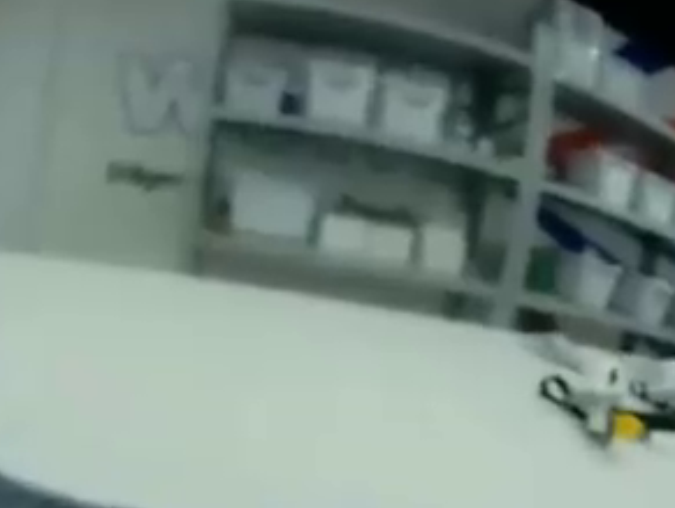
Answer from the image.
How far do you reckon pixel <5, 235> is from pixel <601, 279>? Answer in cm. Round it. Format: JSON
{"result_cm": 341}

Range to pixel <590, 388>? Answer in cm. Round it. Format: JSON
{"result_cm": 62}

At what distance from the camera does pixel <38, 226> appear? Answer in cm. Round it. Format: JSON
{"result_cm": 244}

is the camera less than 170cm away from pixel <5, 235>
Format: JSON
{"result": false}

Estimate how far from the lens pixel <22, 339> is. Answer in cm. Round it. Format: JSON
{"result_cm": 49}

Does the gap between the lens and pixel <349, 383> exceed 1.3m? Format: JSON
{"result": false}

